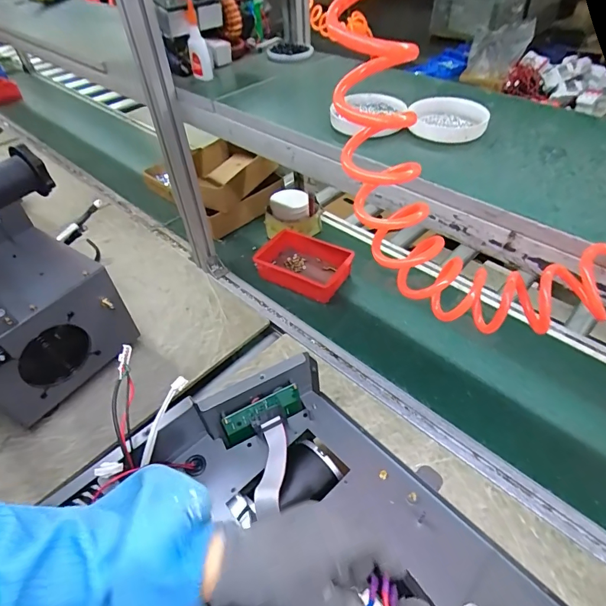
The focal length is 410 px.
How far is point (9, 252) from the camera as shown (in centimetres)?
70.5

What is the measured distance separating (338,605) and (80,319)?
57.8 cm

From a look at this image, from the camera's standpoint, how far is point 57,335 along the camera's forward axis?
26.15 inches

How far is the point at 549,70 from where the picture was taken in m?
1.544

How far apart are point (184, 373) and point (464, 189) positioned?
0.592 m

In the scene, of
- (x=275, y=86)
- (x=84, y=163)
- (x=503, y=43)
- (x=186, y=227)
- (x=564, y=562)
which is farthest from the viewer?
(x=503, y=43)

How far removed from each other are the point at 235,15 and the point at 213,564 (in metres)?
0.908

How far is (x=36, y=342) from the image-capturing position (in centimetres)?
63.9

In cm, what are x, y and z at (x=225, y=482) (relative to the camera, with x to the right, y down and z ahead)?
(-9.3, 21.4, 48.3)

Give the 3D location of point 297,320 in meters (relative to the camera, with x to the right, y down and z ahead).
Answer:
(-0.013, 0.037, 0.860)

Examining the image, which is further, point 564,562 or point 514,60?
point 514,60

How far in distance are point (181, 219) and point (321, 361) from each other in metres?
0.625

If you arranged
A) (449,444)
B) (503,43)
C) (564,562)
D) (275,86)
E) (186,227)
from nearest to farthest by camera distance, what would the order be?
(564,562), (449,444), (275,86), (186,227), (503,43)

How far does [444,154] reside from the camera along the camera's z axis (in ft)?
1.690

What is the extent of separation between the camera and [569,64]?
5.116 ft

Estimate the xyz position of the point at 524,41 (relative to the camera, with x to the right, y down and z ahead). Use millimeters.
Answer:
(884, -1047, 1634)

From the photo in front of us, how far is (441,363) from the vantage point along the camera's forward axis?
2.444ft

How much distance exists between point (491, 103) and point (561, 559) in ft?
2.155

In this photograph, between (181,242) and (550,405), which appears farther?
(181,242)

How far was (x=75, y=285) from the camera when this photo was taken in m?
0.653

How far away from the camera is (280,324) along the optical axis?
86.3 cm

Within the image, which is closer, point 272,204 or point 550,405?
point 550,405

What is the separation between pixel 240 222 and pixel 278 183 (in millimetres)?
169
